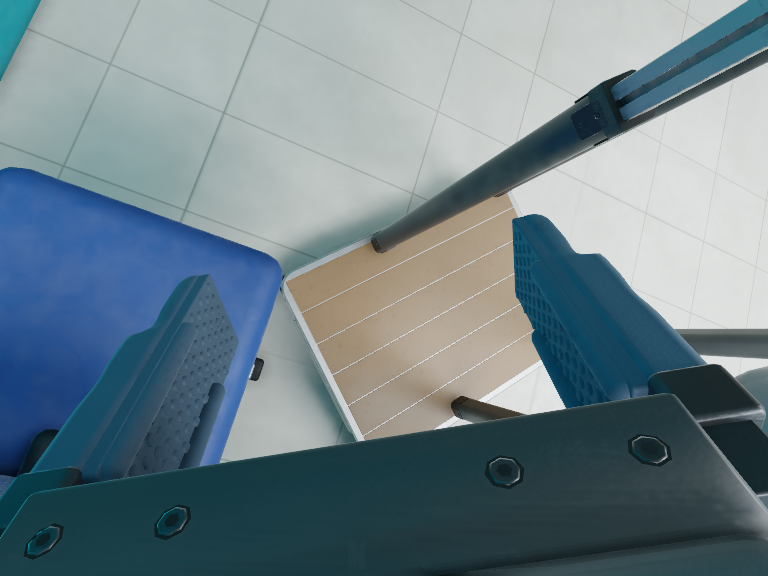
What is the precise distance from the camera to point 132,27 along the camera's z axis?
1.27 m

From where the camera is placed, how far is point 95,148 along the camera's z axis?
1220 millimetres

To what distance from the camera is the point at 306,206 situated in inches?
54.32

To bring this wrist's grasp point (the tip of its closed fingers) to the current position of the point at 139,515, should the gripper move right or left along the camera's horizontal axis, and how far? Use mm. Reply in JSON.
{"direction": "left", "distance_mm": 27}

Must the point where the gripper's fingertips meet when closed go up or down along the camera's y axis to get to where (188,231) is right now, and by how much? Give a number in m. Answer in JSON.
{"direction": "up", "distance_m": 0.087}

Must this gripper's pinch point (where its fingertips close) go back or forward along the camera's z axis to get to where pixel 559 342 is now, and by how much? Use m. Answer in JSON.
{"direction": "back", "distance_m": 0.039}

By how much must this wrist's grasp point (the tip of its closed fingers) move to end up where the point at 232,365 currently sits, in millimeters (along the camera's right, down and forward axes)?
(-230, 122, 580)

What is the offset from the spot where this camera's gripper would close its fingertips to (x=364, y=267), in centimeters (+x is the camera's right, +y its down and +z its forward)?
(-4.7, -5.4, 111.9)

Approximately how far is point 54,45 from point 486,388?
1.47 metres

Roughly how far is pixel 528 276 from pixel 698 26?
2475 mm

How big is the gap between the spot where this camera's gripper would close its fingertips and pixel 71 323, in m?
0.68

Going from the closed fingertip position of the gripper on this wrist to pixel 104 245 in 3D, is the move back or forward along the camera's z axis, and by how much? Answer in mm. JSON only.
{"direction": "forward", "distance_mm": 538}

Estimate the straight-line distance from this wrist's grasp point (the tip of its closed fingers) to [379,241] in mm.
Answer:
1075

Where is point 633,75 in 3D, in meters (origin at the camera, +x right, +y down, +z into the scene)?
(0.240, -0.205, 0.454)

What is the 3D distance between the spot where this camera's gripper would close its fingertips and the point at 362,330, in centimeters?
110.9

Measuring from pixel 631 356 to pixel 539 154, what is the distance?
1.849ft

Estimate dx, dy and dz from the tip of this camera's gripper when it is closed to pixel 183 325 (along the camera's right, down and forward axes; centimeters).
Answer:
(-4.7, 1.1, -2.9)

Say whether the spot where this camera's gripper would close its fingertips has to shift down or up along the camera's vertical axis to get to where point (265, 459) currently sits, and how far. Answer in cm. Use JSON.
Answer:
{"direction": "down", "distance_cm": 2.6}

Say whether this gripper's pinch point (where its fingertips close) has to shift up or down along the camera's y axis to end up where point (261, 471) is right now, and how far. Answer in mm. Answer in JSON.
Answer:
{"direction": "down", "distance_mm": 27}

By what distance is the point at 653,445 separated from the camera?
58mm
